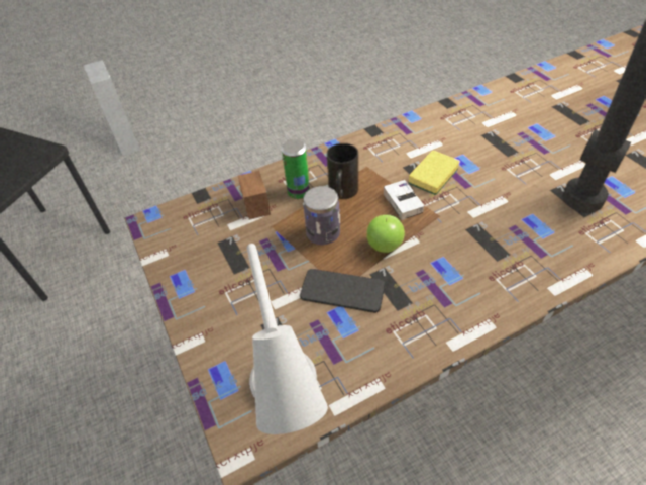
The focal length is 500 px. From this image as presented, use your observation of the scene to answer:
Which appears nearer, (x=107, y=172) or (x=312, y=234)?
(x=312, y=234)

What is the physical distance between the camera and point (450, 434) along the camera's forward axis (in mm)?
1558

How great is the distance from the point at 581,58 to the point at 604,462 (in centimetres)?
119.8

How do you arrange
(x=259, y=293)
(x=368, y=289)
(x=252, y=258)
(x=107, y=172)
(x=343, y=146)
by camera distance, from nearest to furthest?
(x=259, y=293)
(x=252, y=258)
(x=368, y=289)
(x=343, y=146)
(x=107, y=172)

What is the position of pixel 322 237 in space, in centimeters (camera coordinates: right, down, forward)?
(-0.1, -0.9, 102.7)

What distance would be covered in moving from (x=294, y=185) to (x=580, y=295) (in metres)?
0.62

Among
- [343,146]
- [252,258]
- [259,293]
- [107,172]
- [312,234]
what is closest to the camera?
[259,293]

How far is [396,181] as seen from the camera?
1170 mm

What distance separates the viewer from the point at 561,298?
93.5 cm

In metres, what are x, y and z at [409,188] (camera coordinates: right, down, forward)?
(0.192, -0.120, 1.116)

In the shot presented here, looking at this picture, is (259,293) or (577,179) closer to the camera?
(259,293)

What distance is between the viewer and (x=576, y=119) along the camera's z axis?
4.228 ft

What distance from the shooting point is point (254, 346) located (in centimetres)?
49.9

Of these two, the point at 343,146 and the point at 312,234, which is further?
the point at 343,146

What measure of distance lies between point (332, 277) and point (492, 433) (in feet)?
3.04

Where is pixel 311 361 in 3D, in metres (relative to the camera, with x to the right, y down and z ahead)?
(-0.020, 0.204, 0.861)

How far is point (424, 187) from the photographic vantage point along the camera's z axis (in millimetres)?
1135

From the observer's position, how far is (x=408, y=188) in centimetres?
111.6

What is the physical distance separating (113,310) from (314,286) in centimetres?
125.8

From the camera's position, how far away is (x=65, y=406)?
5.525 feet

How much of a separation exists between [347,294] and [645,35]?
640 millimetres

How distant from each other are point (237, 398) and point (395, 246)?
1.356 feet

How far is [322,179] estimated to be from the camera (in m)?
1.19
